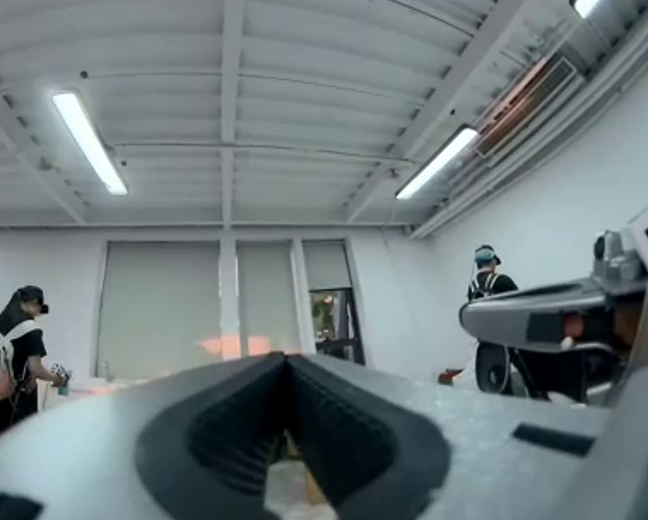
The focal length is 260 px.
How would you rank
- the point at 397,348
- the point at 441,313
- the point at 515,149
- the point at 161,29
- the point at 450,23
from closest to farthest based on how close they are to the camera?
the point at 161,29 < the point at 450,23 < the point at 515,149 < the point at 397,348 < the point at 441,313

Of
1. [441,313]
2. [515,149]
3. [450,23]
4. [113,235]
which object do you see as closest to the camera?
[450,23]

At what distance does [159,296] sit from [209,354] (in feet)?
3.163

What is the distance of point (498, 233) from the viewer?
10.891 ft

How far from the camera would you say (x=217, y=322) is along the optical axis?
303.8cm

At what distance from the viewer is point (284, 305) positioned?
11.221ft

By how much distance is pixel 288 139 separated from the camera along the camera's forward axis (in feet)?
7.164

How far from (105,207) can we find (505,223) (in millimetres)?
5320

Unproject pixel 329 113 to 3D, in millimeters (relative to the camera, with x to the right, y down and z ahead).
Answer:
(68, -1235, 1975)

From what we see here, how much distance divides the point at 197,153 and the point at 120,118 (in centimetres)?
75.9

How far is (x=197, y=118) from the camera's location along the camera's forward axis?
1709 mm

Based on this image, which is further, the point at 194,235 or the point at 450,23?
the point at 194,235

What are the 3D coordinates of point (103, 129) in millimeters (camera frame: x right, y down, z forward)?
(-1820, -1053, 1501)

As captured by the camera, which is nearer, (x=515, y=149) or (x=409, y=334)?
(x=515, y=149)

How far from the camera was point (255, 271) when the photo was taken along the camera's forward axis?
343.7 centimetres

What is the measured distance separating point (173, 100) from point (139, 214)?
1.883 m

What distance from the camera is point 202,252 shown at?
3245 mm

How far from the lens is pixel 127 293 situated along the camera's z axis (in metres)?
2.718

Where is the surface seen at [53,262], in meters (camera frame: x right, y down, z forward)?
(-3.450, 0.157, 2.297)

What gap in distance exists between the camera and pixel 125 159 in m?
1.913

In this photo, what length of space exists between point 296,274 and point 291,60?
262.5 centimetres

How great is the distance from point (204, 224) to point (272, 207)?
0.976 meters

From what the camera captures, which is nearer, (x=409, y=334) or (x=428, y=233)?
(x=409, y=334)
